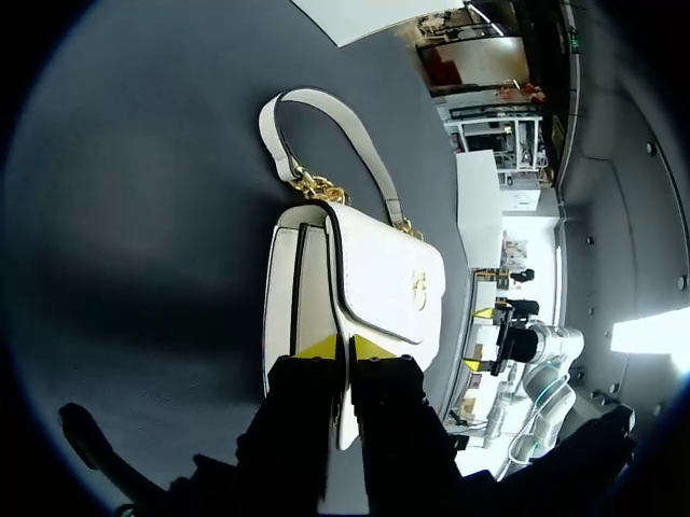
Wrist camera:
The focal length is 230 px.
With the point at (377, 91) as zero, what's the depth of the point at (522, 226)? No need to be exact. Along the optical axis, the point at (522, 226) lies beyond the point at (377, 91) by 399 centimetres.
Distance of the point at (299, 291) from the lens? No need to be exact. The point at (299, 291) has a depth from the camera of 12 centimetres.
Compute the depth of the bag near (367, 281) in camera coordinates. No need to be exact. The distance between the lens and the bag near (367, 281) is 12 centimetres.
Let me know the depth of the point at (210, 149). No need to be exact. The camera sees the point at (210, 149) at a depth of 10 centimetres.
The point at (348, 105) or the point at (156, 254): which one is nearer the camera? Comparing how far the point at (348, 105) and the point at (156, 254) are from the camera, the nearer is the point at (156, 254).
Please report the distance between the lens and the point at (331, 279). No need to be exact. The point at (331, 279) sits 11 centimetres from the camera.
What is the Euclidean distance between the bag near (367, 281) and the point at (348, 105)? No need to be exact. Measured point to point, the bag near (367, 281) and the point at (348, 105) are 18 centimetres apart.
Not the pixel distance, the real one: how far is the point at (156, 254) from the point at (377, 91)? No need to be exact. The 3D distance between the point at (156, 254) and the point at (377, 91) comes to 30 centimetres.
